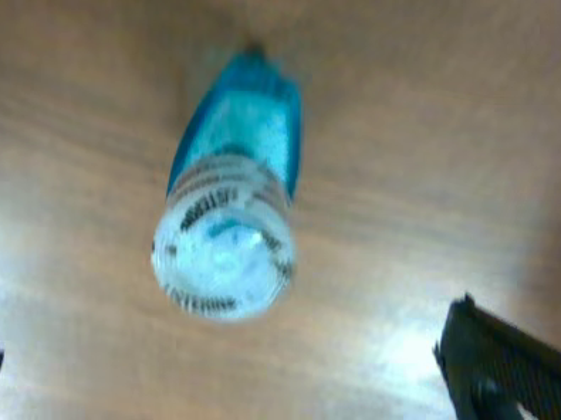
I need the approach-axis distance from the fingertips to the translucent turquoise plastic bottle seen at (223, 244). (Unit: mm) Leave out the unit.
8
